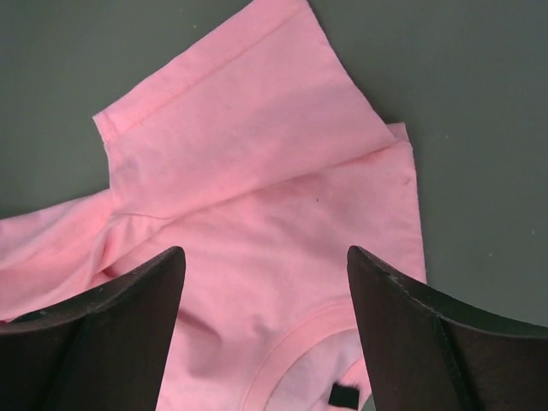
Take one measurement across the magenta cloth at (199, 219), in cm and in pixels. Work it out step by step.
Physical size ≈ 25.9 cm
Endpoints: (110, 105), (330, 386)
Size in pixels = √((330 − 110)² + (386 − 105)²) = 357 px
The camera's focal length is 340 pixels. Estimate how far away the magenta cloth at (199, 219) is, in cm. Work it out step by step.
Distance = focal length × physical size ÷ size in pixels = 340 × 25.9 ÷ 357 = 24.7 cm
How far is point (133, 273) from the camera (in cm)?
10.8
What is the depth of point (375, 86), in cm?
20.9
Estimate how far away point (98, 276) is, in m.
0.252
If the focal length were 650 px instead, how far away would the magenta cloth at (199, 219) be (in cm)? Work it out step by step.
Distance = focal length × physical size ÷ size in pixels = 650 × 25.9 ÷ 357 = 47.2 cm
